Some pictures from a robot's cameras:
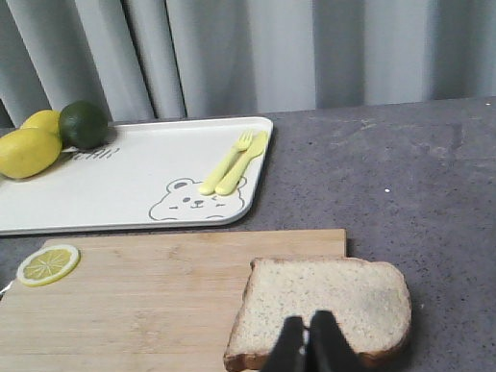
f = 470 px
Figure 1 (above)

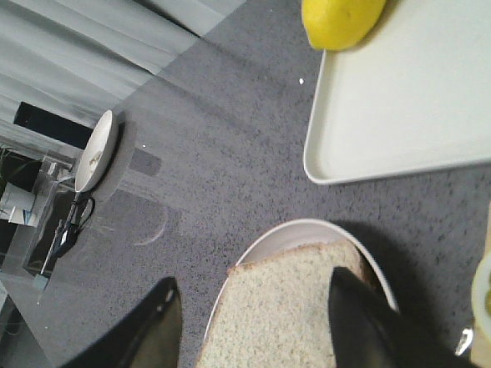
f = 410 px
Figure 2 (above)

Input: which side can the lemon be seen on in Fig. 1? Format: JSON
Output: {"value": "left"}
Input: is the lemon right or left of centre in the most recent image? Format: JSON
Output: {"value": "right"}
